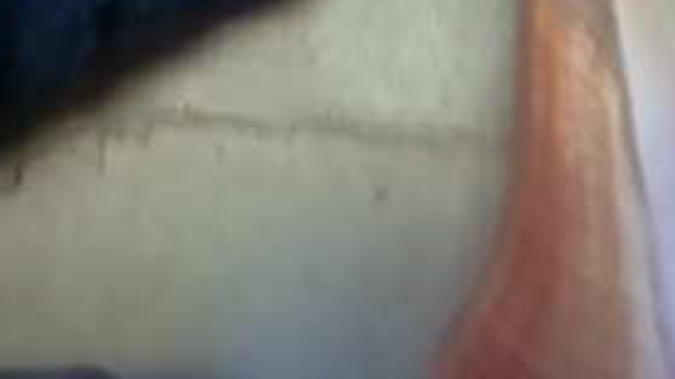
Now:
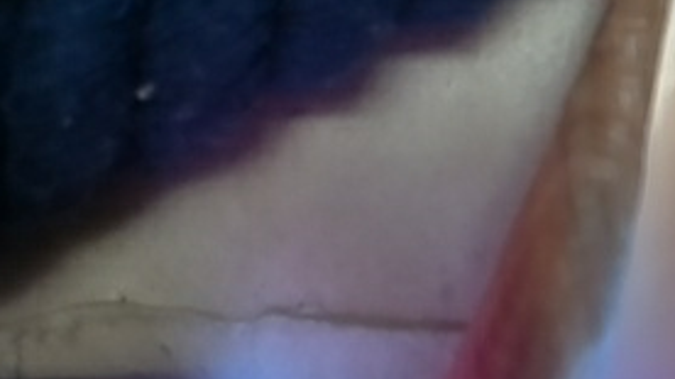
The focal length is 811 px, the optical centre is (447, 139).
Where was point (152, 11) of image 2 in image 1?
out of view
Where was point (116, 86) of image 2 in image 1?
out of view
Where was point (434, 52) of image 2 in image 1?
out of view
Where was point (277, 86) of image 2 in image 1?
out of view
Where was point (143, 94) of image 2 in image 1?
out of view
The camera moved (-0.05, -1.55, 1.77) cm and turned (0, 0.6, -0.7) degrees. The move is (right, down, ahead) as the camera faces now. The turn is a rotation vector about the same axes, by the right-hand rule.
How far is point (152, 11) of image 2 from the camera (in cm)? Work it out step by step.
In image 1: out of view, so can't triangulate
Depth ~ 5.0 cm
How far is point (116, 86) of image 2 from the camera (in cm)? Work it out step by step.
In image 1: out of view, so can't triangulate
Depth ~ 4.9 cm
